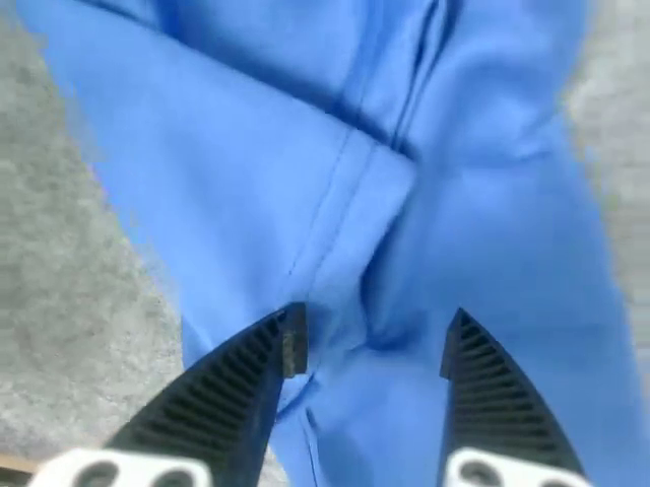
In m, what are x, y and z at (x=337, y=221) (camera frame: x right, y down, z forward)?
(0.001, -0.006, 0.127)

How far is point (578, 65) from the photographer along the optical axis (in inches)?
4.70

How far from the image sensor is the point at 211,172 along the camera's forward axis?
129 mm

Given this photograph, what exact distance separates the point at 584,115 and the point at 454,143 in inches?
1.37

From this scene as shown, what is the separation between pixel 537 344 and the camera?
150mm

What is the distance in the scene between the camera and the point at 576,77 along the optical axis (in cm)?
12.1

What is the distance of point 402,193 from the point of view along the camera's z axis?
0.123 m

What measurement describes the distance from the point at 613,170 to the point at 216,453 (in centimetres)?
12.6

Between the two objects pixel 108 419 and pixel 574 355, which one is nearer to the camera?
pixel 574 355

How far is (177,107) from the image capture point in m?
0.127

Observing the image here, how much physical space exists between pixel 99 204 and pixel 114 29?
5.3cm

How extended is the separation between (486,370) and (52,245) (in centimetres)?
14.0

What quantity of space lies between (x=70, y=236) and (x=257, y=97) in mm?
81

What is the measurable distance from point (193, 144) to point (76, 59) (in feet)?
0.123

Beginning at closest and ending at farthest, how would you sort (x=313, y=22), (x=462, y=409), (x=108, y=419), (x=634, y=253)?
(x=462, y=409) → (x=313, y=22) → (x=634, y=253) → (x=108, y=419)

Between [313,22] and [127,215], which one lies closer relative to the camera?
[313,22]

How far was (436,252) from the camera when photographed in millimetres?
137

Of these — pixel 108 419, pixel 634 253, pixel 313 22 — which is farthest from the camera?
pixel 108 419

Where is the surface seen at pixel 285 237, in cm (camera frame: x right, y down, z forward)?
(-1.4, -0.2, 13.0)

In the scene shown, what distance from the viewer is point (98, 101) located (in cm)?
13.0

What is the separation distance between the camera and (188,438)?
0.083 m

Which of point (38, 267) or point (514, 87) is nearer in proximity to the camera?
point (514, 87)

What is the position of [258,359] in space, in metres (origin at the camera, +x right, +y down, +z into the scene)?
(-0.018, 0.027, 0.108)
